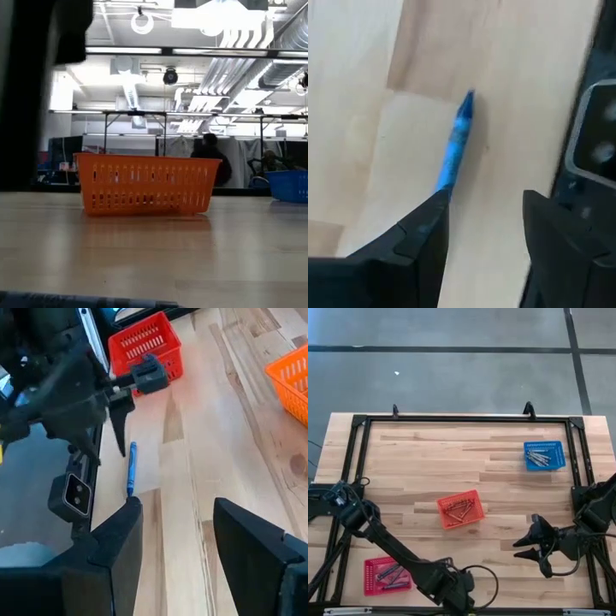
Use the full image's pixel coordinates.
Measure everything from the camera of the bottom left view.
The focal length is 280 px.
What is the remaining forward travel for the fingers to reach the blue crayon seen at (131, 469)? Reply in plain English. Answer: In the pointing direction, the distance still to close between the jaws and the blue crayon seen at (131, 469) is 9.7 in.
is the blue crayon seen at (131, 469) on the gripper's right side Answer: no
